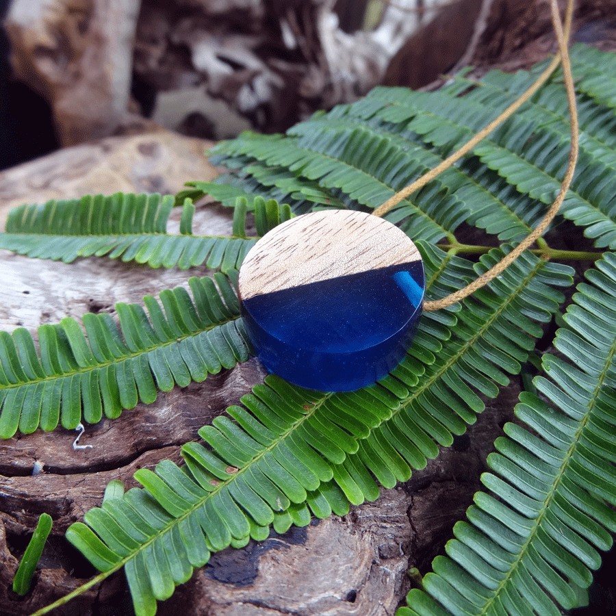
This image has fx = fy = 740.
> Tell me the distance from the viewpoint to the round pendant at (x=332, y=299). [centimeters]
11.7 centimeters
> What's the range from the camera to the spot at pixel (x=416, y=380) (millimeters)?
113 millimeters
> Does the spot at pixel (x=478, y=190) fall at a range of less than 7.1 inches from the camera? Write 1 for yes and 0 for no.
1
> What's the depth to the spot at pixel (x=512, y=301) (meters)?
0.121 meters
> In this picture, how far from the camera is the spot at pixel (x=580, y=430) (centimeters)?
10.7 centimeters
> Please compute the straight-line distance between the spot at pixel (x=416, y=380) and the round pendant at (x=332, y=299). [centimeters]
1.8 centimeters
